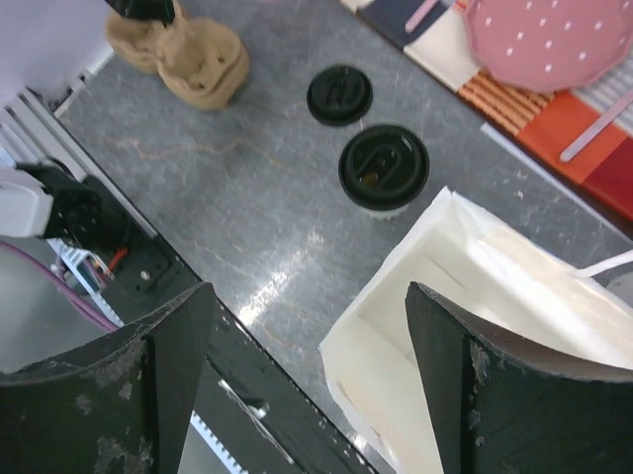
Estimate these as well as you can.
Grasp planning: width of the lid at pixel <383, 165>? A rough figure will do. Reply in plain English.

Width-wise, the lid at pixel <383, 165> comes in at 9 centimeters.

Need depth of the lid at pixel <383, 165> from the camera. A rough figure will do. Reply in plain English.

In camera coordinates, the lid at pixel <383, 165> has a depth of 37 centimeters.

